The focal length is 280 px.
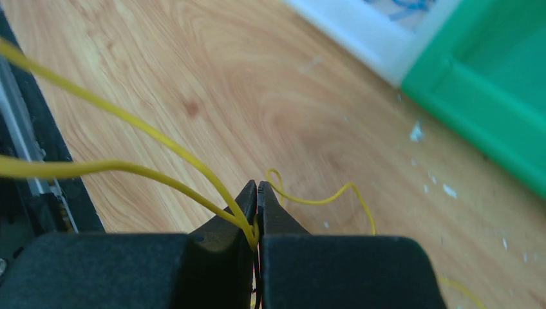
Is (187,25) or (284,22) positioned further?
(187,25)

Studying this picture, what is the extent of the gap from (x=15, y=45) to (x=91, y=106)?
6.80 inches

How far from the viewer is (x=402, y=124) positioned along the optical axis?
0.619 feet

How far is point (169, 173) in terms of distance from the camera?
0.222 meters

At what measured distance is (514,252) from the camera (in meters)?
0.154

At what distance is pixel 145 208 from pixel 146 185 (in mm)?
18

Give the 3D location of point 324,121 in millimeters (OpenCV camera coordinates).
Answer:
(39, -23, 203)

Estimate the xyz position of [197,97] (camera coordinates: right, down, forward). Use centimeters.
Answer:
(-6.2, -4.7, 23.6)

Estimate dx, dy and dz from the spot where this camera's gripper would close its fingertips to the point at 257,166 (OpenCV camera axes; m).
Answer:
(-0.003, -0.010, 0.056)

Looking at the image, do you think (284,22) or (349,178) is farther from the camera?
(284,22)

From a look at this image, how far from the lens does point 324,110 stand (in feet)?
0.674

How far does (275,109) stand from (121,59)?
0.564 feet

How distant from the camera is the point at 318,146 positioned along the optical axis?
0.199 metres

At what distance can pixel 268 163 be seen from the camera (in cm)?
20.4

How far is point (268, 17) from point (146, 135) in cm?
14.9

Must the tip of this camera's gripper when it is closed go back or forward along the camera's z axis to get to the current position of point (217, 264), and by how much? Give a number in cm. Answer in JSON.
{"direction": "back", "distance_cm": 10.4}

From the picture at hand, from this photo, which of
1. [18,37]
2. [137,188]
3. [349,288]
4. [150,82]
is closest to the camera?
[349,288]

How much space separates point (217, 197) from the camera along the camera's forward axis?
205 mm

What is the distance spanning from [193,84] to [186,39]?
0.051 meters

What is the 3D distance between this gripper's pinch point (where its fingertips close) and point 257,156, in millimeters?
61

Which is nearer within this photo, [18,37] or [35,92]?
[35,92]

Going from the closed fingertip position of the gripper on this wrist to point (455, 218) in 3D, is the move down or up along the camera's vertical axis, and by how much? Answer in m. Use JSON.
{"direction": "down", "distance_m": 0.020}

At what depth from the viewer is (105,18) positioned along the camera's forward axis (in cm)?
29.7

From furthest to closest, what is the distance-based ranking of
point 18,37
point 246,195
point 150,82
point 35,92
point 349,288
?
point 18,37, point 35,92, point 150,82, point 246,195, point 349,288

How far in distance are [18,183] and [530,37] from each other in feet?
1.368

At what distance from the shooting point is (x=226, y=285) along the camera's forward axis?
5.5cm

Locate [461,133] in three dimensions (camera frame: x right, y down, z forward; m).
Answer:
(0.107, -0.011, 0.154)
